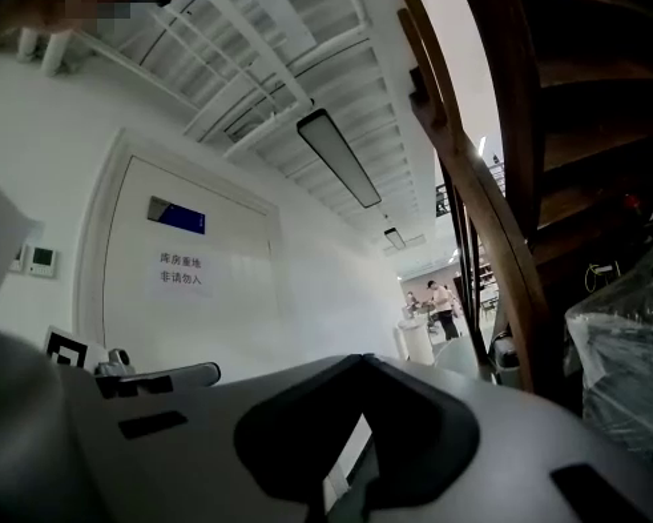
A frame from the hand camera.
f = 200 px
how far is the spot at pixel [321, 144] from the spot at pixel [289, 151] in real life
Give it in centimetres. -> ~53.4 centimetres
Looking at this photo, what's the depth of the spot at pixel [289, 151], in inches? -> Its depth is about 62.9 inches.
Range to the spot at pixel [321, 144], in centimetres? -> The camera is 118.5 centimetres from the spot at pixel [321, 144].
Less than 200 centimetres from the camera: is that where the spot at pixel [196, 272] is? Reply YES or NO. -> YES
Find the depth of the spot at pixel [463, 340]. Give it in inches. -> It's about 135.2 inches away.
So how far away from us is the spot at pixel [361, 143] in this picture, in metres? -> Approximately 1.634 metres.
